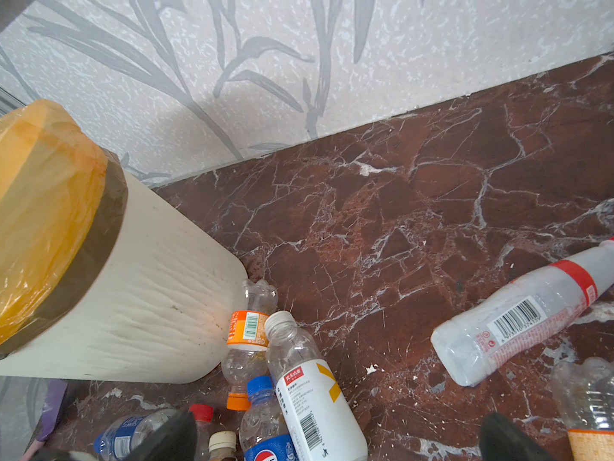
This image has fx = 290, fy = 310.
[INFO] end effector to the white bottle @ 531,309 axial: 6 in
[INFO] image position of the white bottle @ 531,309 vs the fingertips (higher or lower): higher
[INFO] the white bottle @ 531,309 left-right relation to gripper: right
